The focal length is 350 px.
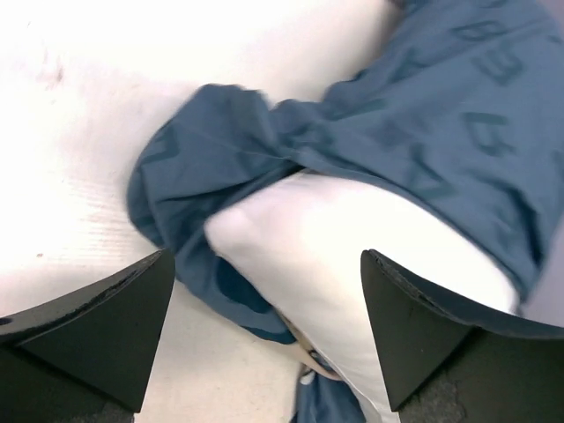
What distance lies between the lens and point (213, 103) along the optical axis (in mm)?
281

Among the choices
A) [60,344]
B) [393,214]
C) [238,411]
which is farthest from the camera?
[238,411]

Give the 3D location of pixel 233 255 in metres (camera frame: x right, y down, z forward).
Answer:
(-0.028, 0.025, 0.216)

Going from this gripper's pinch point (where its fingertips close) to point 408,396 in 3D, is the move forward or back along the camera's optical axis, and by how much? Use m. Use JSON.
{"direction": "back", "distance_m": 0.052}

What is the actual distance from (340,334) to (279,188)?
11.3 centimetres

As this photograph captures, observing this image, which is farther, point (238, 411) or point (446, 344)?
point (238, 411)

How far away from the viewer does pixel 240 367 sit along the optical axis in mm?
352

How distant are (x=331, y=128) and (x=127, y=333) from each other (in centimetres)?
20.4

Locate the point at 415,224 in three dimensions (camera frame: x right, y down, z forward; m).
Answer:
(0.100, 0.007, 0.254)

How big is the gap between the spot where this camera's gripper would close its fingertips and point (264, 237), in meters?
0.064

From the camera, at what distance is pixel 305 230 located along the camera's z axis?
0.216m

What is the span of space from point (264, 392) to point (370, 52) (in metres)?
0.471

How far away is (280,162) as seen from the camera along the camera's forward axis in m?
0.253

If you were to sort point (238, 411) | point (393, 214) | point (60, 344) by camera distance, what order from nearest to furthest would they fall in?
point (60, 344), point (393, 214), point (238, 411)

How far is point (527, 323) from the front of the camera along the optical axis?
7.2cm

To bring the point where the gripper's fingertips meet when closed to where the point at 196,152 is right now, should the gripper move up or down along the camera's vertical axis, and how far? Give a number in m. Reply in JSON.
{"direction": "up", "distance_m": 0.065}

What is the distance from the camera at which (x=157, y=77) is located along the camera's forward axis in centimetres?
33.2

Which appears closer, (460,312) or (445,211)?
(460,312)

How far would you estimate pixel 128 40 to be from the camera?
0.320m

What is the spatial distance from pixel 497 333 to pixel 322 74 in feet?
1.430

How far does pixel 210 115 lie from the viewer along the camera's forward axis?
27.8cm

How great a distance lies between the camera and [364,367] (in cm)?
26.9

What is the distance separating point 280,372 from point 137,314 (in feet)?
0.999

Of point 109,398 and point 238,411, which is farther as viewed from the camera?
point 238,411

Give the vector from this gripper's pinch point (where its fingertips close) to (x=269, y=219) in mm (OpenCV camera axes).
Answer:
(-1, -14, 64)

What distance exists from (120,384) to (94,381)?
15 millimetres

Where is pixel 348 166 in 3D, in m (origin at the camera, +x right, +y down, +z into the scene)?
(0.050, -0.035, 0.251)
